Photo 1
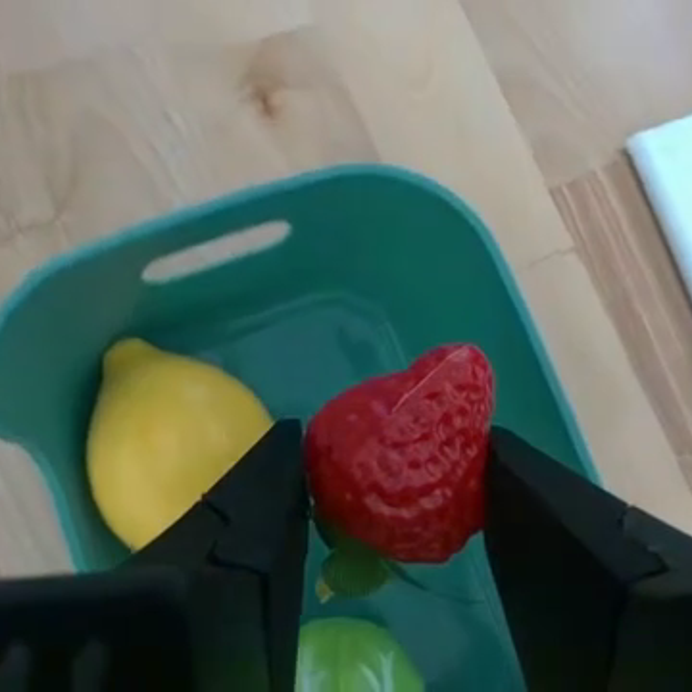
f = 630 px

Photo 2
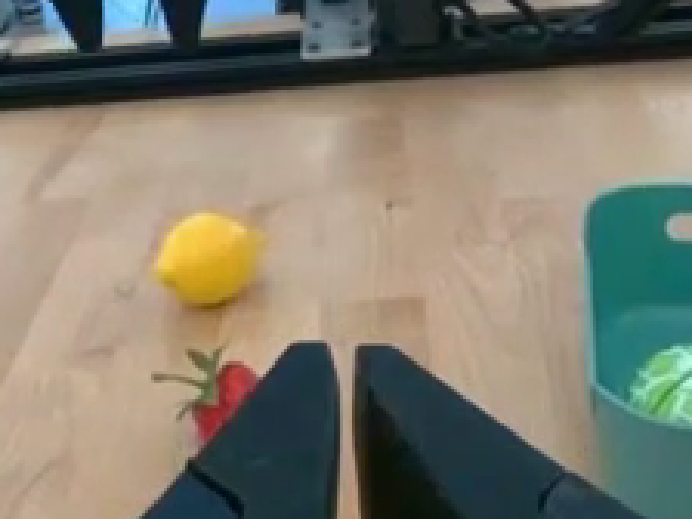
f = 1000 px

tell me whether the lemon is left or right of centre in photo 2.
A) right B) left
B
